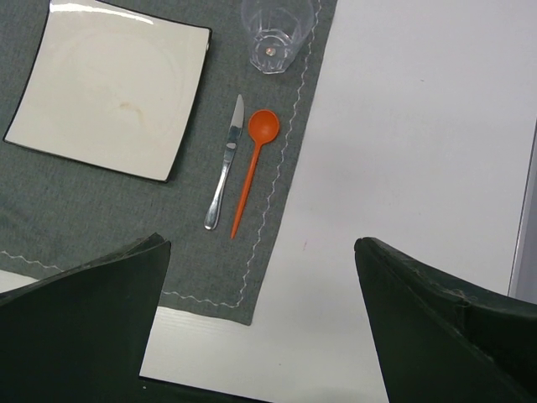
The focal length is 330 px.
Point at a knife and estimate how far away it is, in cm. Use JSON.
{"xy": [236, 129], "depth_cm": 44.8}
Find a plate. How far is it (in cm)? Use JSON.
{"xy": [106, 101], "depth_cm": 43.0}
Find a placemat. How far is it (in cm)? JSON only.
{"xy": [68, 211], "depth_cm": 42.7}
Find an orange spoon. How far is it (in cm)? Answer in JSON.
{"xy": [263, 126], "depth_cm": 44.3}
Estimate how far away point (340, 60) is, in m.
0.470
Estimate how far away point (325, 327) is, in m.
0.442
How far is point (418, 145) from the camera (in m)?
0.470
